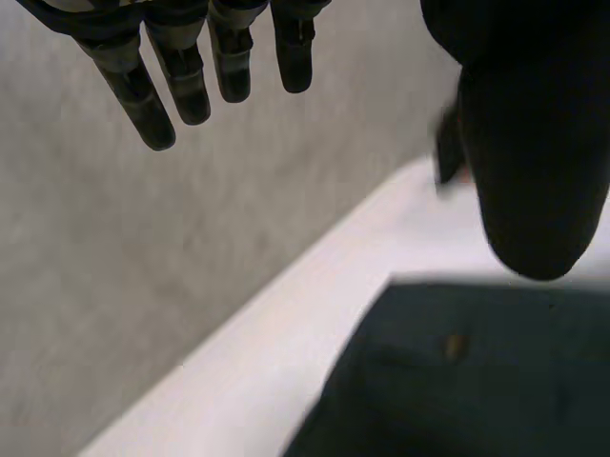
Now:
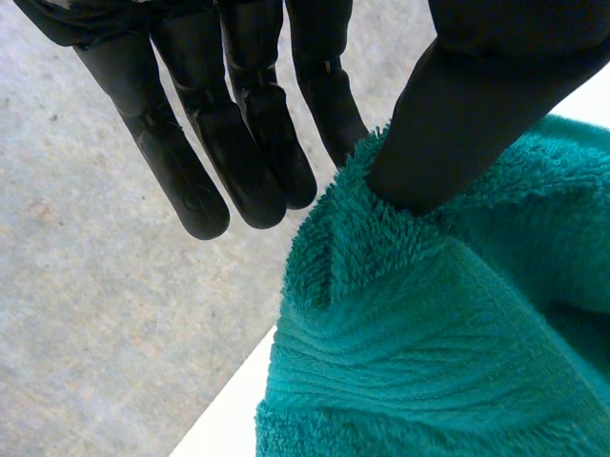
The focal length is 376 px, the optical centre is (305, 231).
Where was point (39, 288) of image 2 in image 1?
out of view
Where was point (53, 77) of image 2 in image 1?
out of view
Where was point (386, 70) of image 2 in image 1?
[301, 156]
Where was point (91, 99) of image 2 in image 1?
out of view
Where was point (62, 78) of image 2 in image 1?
out of view
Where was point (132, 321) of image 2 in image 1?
out of view
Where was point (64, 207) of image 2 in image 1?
out of view
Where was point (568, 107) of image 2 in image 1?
[461, 236]
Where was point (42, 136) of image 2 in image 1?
out of view
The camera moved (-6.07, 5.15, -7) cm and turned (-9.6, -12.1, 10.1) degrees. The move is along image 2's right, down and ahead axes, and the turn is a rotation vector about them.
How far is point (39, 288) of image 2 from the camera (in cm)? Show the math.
Match in image 1: out of view, so can't triangulate
Depth ≈ 55.5 cm
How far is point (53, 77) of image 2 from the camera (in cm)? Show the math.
Match in image 1: out of view, so can't triangulate
Depth ≈ 56.0 cm
